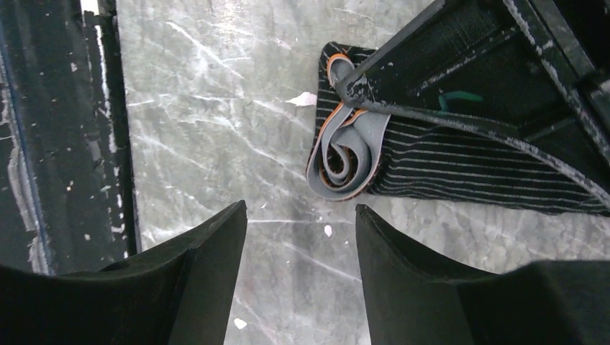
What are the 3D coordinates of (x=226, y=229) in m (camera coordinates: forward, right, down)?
(0.116, -0.031, 0.022)

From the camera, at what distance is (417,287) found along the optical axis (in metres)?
0.061

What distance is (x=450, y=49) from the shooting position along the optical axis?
0.122 m

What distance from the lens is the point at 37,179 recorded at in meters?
0.211

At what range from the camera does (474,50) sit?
0.115m

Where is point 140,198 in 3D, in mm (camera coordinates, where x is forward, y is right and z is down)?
(214, -117, 19)

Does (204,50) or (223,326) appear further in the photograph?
(204,50)

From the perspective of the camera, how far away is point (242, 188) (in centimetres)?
20.7

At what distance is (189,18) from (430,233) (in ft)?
0.659

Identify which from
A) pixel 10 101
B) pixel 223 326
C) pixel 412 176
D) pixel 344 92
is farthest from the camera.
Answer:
pixel 10 101

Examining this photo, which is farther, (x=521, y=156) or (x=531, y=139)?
(x=521, y=156)

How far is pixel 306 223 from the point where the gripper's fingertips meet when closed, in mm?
65

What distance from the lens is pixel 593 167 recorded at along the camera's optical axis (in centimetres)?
11.0

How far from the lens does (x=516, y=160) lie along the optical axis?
0.557ft

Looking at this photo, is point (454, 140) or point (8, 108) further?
point (8, 108)

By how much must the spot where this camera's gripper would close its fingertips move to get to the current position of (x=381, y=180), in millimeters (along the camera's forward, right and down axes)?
(28, 46, -13)

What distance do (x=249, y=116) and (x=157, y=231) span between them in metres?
0.108

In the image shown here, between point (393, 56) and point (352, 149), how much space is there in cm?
5.1

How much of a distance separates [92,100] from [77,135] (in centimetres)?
2.7

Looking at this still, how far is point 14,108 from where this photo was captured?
19.6 cm

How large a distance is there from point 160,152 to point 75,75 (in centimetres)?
6.7

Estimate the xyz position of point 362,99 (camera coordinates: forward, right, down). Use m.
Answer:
(0.149, 0.025, -0.034)

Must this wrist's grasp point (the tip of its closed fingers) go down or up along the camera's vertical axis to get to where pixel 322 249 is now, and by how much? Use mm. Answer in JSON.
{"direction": "down", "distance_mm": 36}

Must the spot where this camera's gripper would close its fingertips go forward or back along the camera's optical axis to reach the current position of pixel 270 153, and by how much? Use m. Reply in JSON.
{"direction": "forward", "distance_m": 0.050}

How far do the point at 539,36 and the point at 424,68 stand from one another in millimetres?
41

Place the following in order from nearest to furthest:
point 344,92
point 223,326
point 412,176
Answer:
point 223,326
point 344,92
point 412,176

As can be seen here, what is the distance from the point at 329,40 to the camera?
17.7 cm
